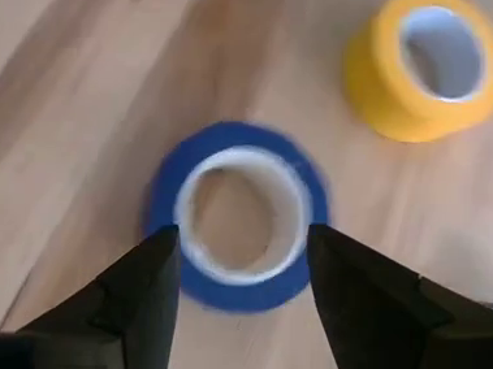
1. If rows were numbered upward starting from the bottom edge, which of the yellow roll @ (426,61) or the blue tape roll @ (238,216) would be in a lower-numbered row?
The blue tape roll.
2. Is it wrong to say that the yellow roll @ (426,61) sits left of the blue tape roll @ (238,216) from the camera's point of view?
Yes.
3. When the gripper slides sideways to push the yellow roll @ (426,61), which side of the gripper leads, right or left, from the camera's view?
Right.
